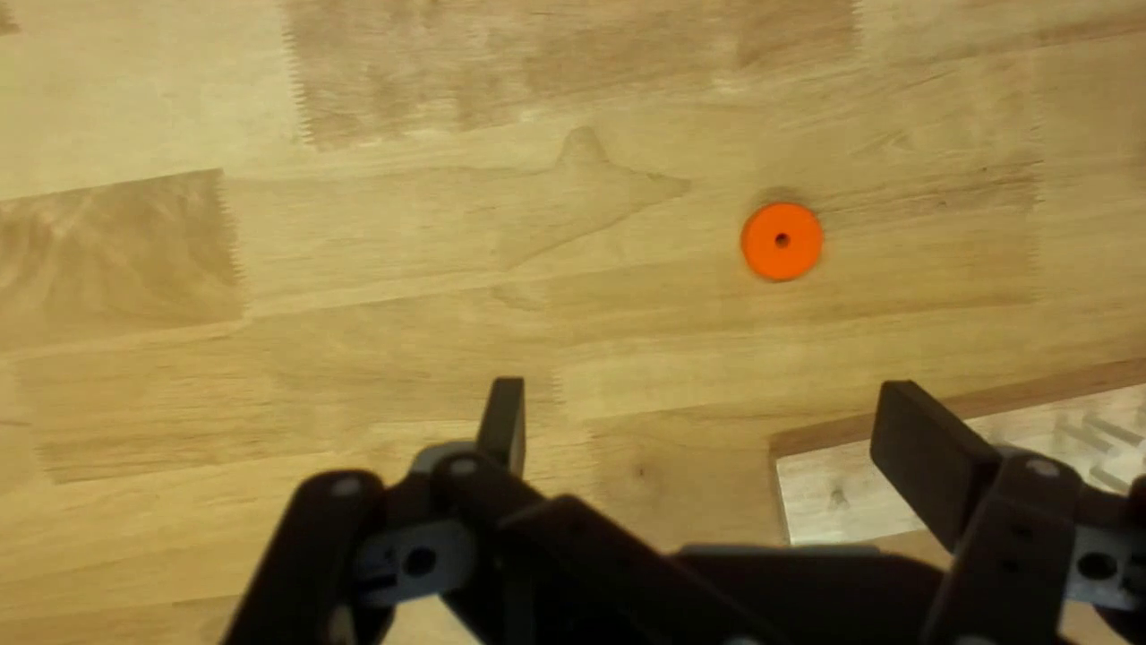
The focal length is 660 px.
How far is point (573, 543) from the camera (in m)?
0.09
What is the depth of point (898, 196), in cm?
32.4
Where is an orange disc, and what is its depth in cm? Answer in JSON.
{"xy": [763, 254], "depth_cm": 32.5}
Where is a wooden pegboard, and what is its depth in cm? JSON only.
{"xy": [851, 503], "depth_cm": 34.7}
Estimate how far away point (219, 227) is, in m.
0.34
